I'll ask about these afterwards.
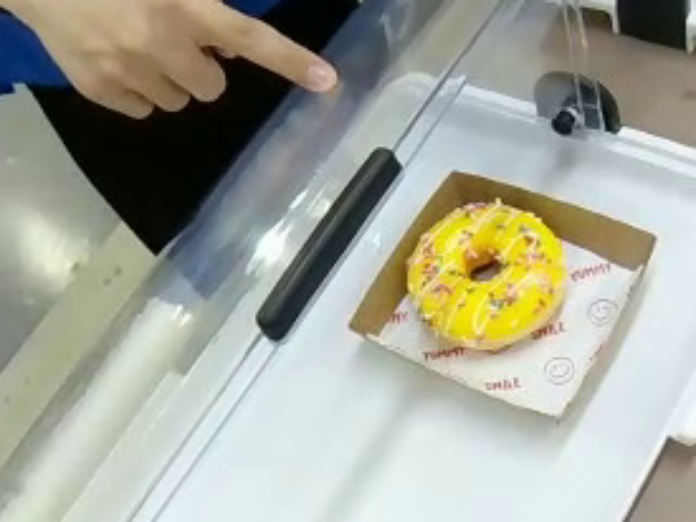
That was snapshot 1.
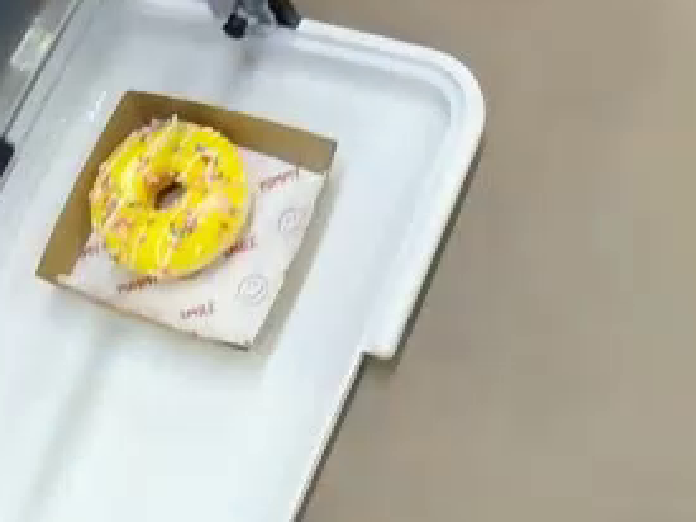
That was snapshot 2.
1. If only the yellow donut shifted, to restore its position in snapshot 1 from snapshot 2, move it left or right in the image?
Right.
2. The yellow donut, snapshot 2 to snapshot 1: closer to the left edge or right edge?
Right edge.
